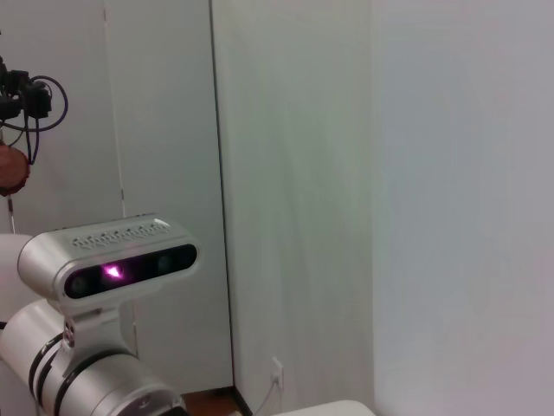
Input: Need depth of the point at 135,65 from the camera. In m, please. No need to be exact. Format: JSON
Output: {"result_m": 2.0}
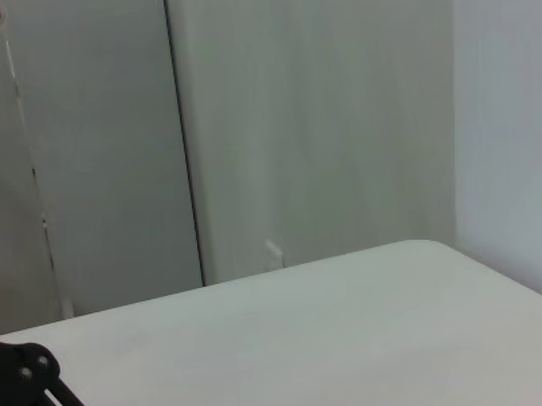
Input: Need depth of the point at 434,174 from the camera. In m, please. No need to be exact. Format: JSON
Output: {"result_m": 1.1}
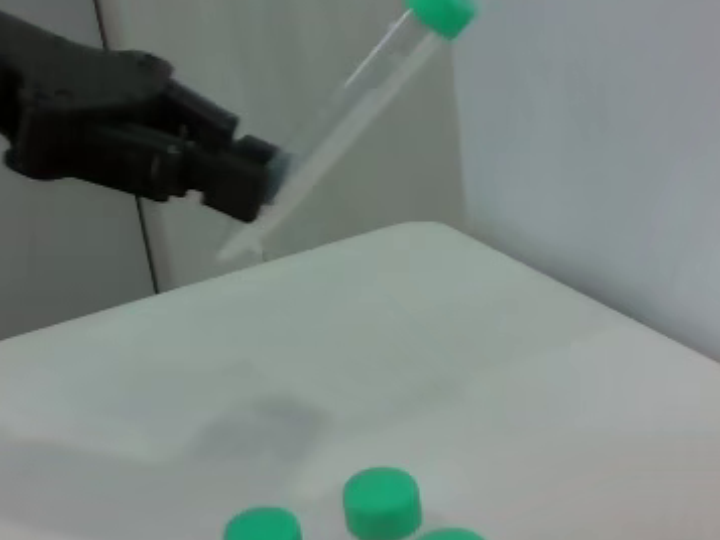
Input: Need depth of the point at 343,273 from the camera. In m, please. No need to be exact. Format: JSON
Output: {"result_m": 0.8}
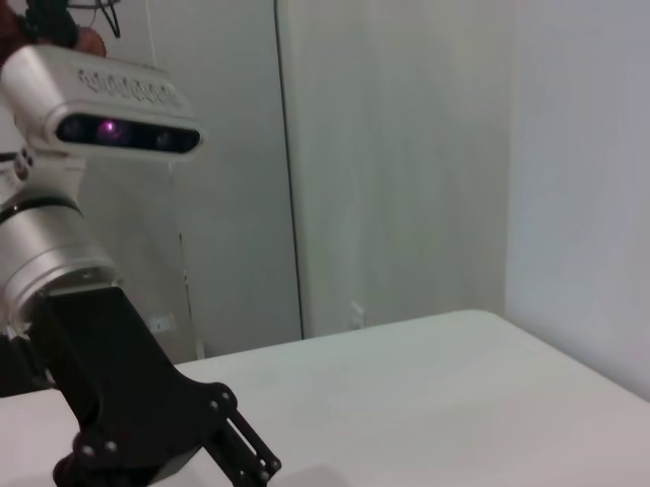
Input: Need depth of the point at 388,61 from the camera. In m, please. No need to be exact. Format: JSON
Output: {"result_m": 1.3}
